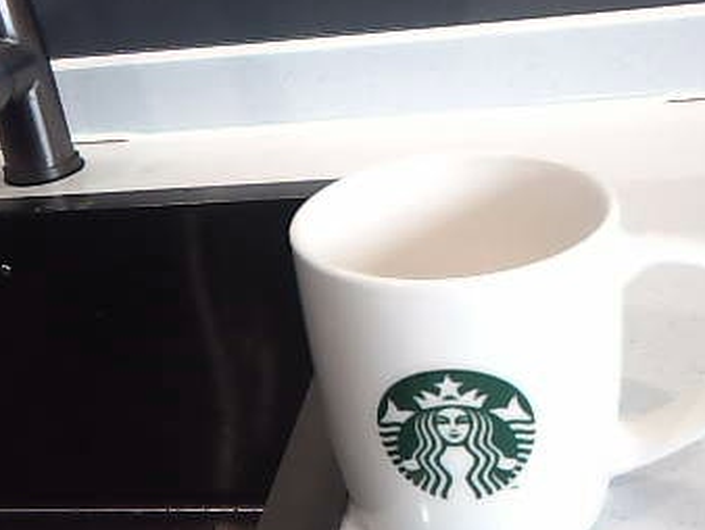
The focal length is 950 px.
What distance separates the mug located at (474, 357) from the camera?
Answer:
approx. 22.6 centimetres
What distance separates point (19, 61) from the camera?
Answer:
approx. 55.7 centimetres
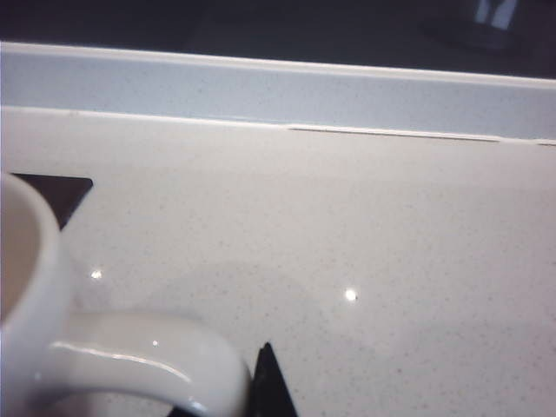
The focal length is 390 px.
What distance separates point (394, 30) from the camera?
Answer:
approx. 33.5 centimetres
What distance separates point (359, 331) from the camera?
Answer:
approx. 19.3 centimetres
